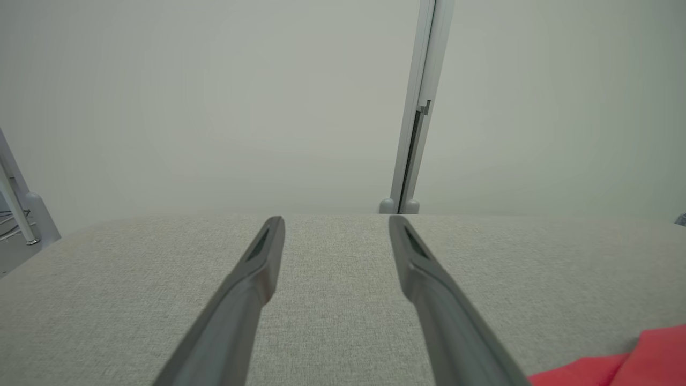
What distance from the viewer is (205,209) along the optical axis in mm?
710

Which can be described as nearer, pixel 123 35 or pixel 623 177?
pixel 123 35

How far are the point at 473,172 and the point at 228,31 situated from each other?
684 millimetres

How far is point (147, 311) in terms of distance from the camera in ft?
0.714

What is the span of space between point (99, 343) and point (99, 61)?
642 millimetres

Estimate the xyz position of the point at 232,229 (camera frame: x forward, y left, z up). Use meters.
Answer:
(0.346, 0.148, -0.034)

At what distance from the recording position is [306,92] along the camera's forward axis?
0.601 m

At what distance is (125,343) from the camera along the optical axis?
190mm

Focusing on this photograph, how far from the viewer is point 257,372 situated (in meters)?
0.176

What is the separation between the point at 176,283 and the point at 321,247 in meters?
0.153

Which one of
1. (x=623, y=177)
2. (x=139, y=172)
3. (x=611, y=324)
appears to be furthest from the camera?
(x=623, y=177)

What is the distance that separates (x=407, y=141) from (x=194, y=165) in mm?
549

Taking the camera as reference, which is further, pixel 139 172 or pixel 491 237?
pixel 139 172

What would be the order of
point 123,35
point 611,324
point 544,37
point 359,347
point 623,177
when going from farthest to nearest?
point 623,177
point 544,37
point 123,35
point 611,324
point 359,347

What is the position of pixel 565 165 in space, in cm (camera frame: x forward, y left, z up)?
(72.0, -62.7, 11.1)

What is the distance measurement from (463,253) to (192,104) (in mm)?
638

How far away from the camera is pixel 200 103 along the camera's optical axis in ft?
1.948

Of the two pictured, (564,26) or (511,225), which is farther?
(564,26)

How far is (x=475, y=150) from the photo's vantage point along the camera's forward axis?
0.688m

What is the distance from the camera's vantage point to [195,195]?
0.695 metres

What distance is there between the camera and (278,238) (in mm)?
93

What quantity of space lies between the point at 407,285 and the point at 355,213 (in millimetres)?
665

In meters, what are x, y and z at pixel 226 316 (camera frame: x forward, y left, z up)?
(0.063, 0.029, -0.028)
